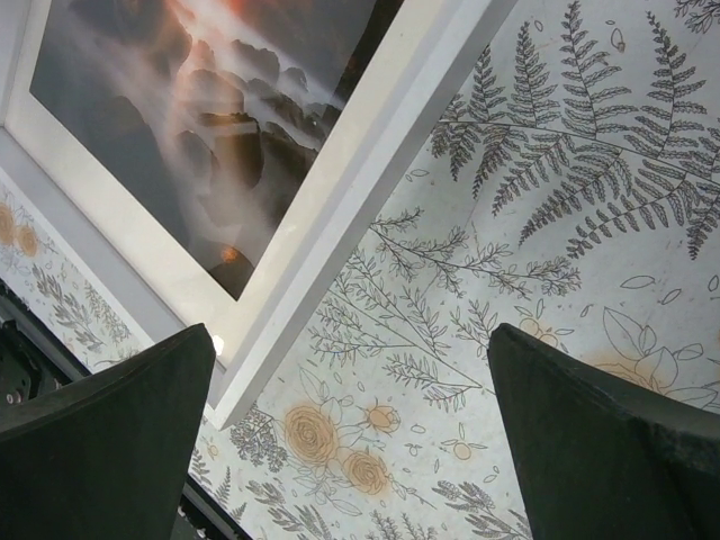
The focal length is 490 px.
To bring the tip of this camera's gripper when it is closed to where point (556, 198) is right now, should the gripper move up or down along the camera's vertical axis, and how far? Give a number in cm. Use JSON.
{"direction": "up", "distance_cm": 5.2}

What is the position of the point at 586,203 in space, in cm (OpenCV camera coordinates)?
(9.7, -2.9, 21.0)

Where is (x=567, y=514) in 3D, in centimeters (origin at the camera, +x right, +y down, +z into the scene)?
(4.1, 4.8, 9.5)

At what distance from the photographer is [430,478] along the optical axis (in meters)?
0.27

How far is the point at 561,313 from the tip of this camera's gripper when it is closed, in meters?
0.12

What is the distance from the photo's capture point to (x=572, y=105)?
0.680ft

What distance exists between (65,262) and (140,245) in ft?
0.33

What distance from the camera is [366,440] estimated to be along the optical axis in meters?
0.28

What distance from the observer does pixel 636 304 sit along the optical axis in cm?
20.7

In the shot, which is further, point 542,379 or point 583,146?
point 583,146

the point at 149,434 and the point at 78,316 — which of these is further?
the point at 78,316

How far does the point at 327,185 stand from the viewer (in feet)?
0.86

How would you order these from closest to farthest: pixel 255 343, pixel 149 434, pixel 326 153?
pixel 149 434, pixel 326 153, pixel 255 343

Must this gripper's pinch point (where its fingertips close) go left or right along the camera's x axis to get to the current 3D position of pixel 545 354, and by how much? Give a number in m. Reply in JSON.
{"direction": "right", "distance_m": 0.046}

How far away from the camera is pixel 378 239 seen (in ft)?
0.85

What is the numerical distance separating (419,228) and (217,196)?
0.435 ft

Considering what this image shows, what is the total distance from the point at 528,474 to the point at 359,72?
7.97 inches

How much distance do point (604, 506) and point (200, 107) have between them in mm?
293

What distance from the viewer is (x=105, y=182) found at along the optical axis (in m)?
0.36

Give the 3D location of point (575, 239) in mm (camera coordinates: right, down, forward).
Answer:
(94, -14, 215)

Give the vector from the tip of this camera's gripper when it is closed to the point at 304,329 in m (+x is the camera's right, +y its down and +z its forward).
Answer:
(-0.031, 0.016, 0.144)

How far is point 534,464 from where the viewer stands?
113 mm

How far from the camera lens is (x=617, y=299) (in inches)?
8.28

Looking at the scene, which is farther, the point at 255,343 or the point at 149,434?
the point at 255,343

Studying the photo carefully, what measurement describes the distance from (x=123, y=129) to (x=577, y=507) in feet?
1.15

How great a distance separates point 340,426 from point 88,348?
0.25 meters

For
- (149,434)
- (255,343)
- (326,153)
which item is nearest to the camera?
(149,434)
